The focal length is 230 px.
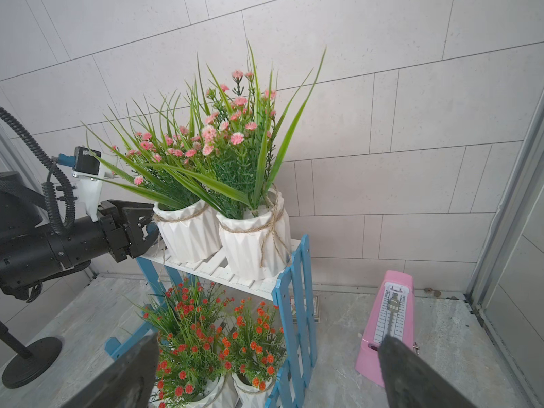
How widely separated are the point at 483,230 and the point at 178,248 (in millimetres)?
584

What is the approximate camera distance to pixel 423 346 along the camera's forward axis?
448 mm

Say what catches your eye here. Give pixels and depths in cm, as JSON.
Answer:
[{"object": "rack", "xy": [299, 282], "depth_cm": 31.7}, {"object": "pink metronome", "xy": [389, 318], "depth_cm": 36.6}]

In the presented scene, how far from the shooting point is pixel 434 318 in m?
0.49

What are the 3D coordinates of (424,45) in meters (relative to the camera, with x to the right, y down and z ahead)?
(0.237, -0.228, 0.365)

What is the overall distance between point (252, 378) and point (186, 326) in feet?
0.42

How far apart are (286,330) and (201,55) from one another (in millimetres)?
468

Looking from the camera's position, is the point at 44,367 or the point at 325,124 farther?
the point at 44,367

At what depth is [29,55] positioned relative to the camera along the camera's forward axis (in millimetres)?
517

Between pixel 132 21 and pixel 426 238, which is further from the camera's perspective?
pixel 426 238

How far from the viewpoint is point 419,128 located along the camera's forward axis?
0.42 m

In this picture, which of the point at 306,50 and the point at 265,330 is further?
the point at 306,50

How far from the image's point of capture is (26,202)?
0.26 m

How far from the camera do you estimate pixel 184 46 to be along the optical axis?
0.44 m

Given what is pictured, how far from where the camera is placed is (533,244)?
1.287ft

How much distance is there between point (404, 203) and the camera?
486 millimetres

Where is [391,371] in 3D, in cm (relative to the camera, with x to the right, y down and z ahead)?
(4.4, 5.8, 8.3)

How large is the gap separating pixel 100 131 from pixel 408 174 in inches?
28.08
